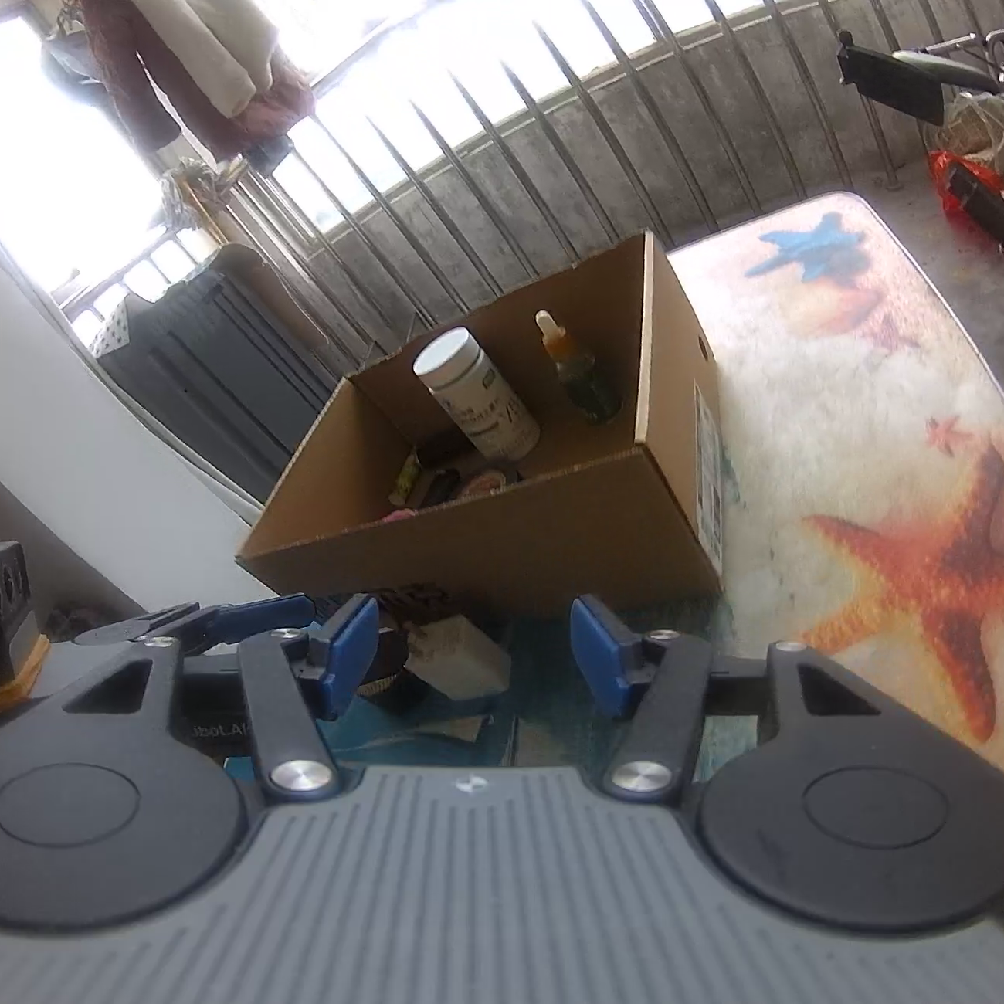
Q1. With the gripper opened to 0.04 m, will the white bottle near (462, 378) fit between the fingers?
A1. No.

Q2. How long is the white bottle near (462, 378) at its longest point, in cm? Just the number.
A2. 11.8

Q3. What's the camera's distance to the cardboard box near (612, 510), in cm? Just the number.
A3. 25.3

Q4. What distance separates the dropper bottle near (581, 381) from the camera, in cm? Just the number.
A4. 41.9

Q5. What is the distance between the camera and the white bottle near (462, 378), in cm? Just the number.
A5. 43.2

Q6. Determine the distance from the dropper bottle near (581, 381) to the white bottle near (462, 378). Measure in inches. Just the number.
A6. 3.5

